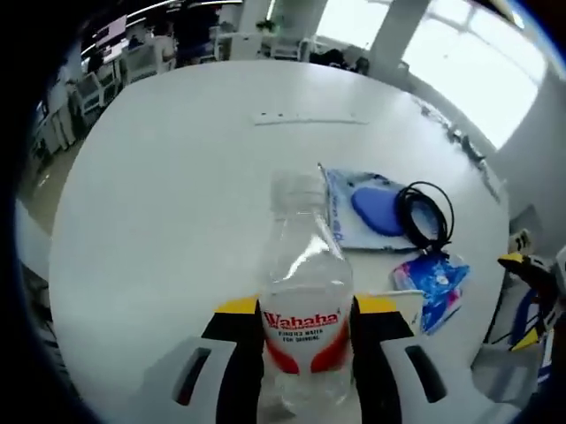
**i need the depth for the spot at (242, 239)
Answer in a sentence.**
The camera is 7.3 inches from the spot at (242, 239).

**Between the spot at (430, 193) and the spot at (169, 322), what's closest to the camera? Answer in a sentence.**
It looks like the spot at (169, 322) is nearer.

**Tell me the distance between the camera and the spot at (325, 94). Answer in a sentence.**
That's 17.8 inches.

